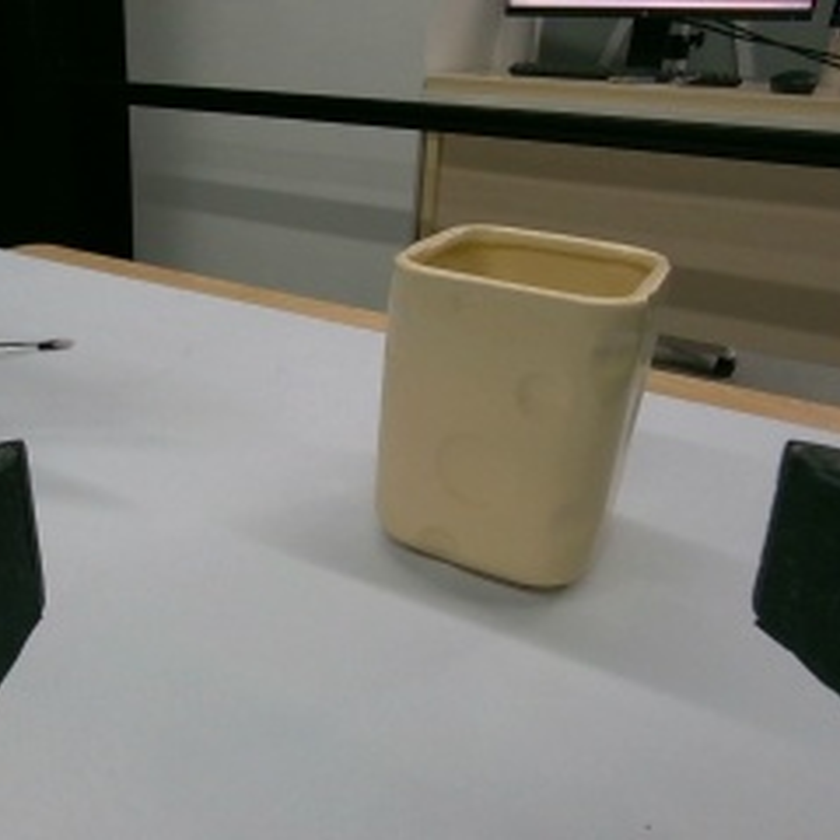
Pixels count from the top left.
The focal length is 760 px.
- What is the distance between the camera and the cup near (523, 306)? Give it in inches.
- 8.8 inches
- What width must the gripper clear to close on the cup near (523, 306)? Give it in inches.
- 3.2 inches
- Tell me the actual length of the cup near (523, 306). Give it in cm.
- 13.0 centimetres
